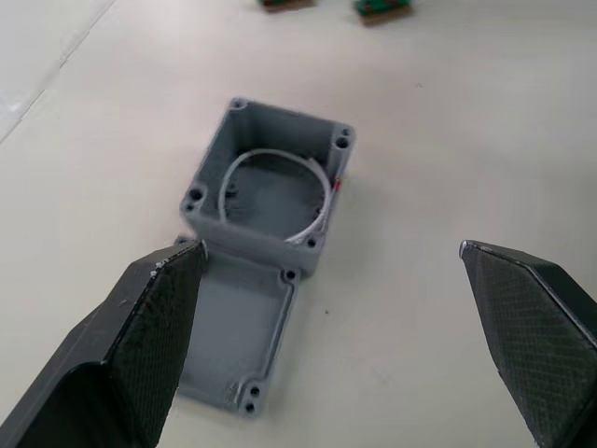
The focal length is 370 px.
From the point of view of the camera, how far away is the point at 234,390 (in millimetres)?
171

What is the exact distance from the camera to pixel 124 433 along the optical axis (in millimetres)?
62

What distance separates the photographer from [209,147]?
0.193 meters

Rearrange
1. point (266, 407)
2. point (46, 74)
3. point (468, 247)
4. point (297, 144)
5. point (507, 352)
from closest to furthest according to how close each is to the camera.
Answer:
point (507, 352)
point (468, 247)
point (266, 407)
point (297, 144)
point (46, 74)

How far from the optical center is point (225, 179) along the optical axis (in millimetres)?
217

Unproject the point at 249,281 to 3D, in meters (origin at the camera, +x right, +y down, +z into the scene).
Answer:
(-0.026, 0.031, 0.196)

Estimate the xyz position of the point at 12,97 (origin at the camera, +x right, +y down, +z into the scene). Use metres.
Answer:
(-0.203, -0.089, 0.256)

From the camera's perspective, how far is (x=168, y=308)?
0.073m

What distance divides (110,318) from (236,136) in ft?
0.560

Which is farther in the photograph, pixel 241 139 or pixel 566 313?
pixel 241 139

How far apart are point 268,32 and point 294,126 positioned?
125mm

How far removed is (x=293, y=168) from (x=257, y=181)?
2.3 cm

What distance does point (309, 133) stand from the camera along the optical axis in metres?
0.206

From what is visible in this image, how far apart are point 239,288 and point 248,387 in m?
0.049

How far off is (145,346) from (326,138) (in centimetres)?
16.1

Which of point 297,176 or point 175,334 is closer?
point 175,334

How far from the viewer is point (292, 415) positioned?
17.3 centimetres

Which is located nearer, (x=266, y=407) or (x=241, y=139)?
(x=266, y=407)

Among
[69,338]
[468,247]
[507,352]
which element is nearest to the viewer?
[69,338]

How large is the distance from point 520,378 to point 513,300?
16 mm

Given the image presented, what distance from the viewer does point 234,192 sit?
0.219m

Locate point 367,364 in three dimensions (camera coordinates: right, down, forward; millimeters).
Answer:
(34, 71, 183)

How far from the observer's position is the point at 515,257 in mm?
80
